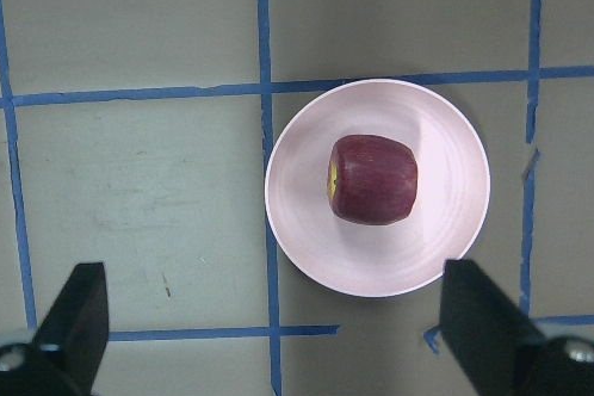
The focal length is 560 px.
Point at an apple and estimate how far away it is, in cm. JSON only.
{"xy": [375, 179], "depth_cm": 43.6}
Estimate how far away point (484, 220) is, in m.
0.522
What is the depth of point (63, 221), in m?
0.535
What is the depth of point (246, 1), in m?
0.499
